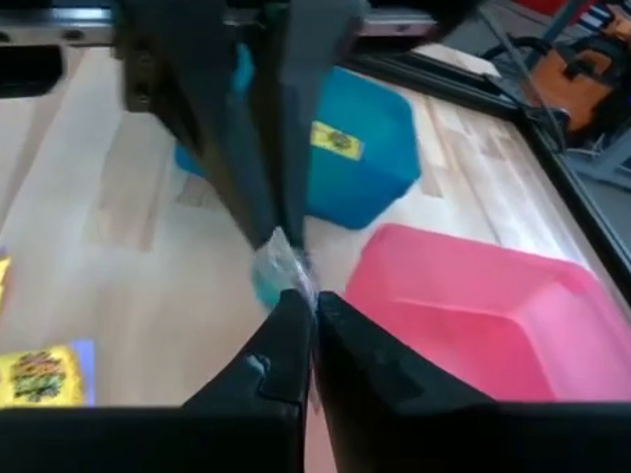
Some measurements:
Question: Who's closer to the camera, point <380, 183> or point <584, 126>? Reply in plain English.
Answer: The closer one is point <380, 183>.

Question: What is the distance between the camera and point <580, 273>? A rough figure will do. Reply in plain English.
Answer: Roughly 1 ft.

Question: I'm trying to tell which is farther from the camera, point <354, 469> or point <610, 185>. Reply in plain English.
Answer: Point <610, 185> lies farther out.

Question: how far point <354, 469> from point <616, 93>
A rough figure will do. Reply in plain English.
Answer: They're about 11 ft apart.

Question: Calculate the distance from point <380, 183> to point <610, 185>. A rough figure will do. Reply in plain English.
Answer: Looks like 10 ft.

